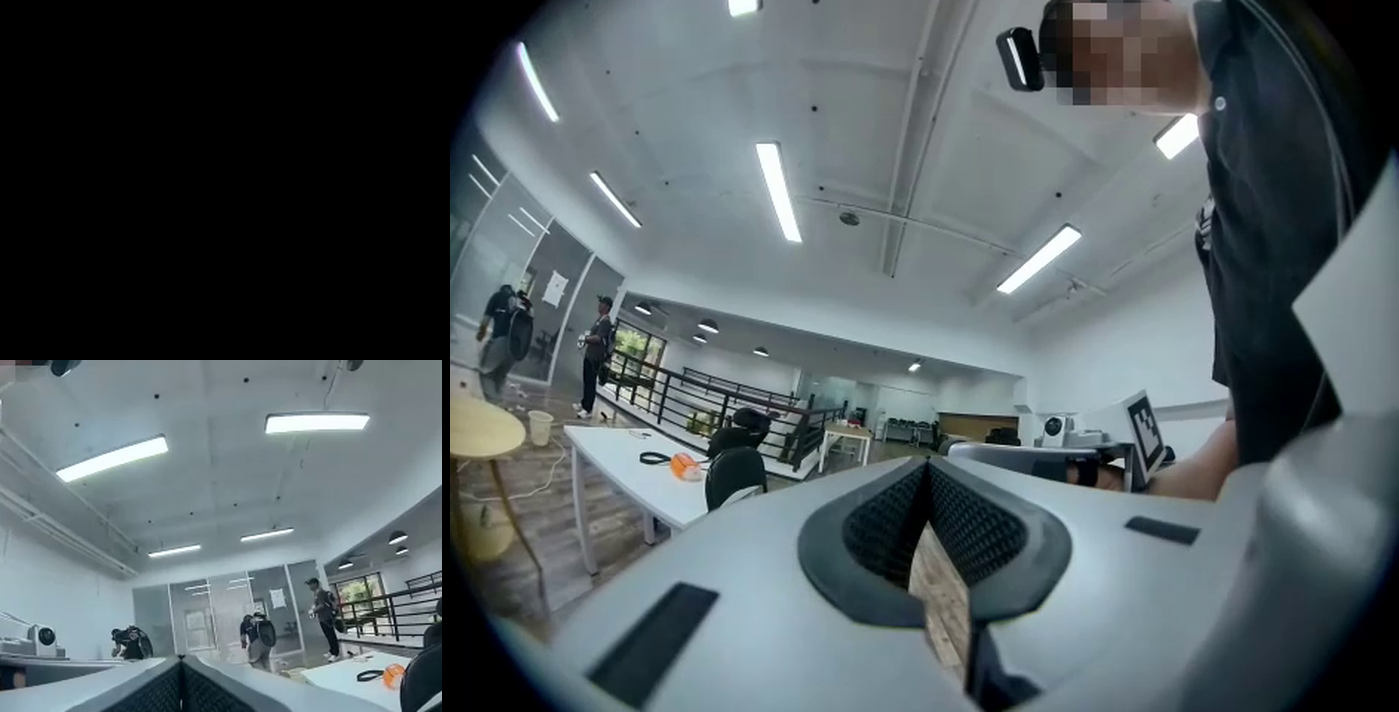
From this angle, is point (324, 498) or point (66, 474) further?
point (324, 498)

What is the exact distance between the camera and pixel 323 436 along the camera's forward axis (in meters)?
3.298

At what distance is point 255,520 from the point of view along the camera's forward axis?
5773 millimetres

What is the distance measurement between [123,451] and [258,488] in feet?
10.515

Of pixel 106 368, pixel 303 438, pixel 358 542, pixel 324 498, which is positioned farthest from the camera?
pixel 324 498

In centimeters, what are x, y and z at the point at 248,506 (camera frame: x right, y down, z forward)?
(65.6, -71.7, 508.3)

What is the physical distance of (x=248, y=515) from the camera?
5542 mm

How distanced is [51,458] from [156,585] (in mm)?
4048

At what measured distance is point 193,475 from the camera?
3673mm

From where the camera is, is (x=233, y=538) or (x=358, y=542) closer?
(x=358, y=542)

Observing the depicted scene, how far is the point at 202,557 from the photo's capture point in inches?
224.80

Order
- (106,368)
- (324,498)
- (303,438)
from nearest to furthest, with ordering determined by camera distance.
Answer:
(106,368), (303,438), (324,498)

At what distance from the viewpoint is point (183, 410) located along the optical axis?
242.9cm

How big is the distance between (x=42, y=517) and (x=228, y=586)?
4.503 meters

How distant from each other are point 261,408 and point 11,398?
10.089 ft

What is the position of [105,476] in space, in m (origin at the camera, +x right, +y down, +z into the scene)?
(-1.907, -1.033, 3.119)

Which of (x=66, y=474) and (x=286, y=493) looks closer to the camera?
(x=66, y=474)

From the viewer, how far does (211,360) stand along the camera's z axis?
75.51 inches

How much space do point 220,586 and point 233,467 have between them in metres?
3.134

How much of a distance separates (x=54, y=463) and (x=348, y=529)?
5.787m

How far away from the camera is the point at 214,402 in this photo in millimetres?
2432

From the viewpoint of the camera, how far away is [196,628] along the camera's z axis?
16.758ft

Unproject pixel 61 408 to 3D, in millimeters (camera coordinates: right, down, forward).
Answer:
(-1790, -1567, 1839)
